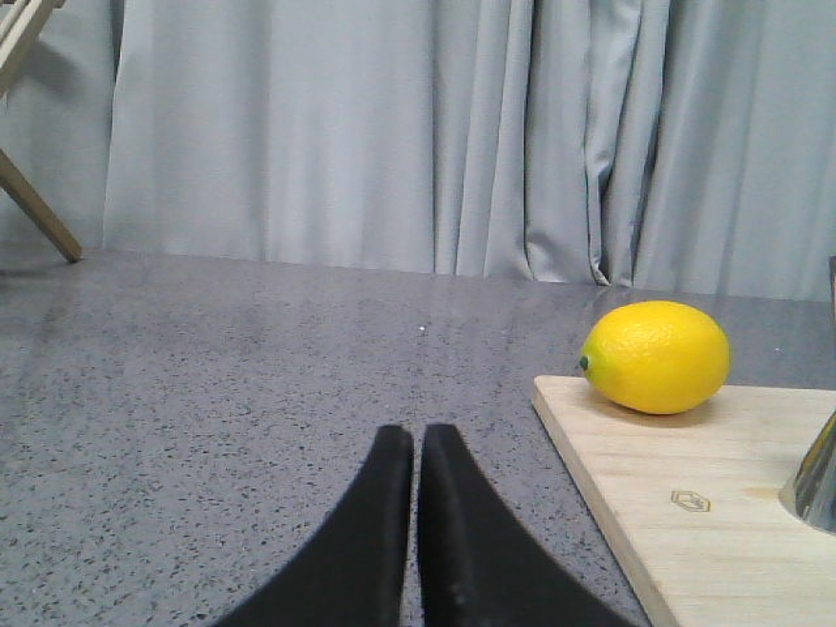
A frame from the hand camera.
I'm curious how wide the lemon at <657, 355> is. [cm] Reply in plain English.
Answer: 7.9 cm
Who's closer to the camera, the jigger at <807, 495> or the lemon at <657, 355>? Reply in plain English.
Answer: The jigger is closer.
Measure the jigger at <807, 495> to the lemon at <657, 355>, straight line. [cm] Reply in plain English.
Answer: ~9.3 cm
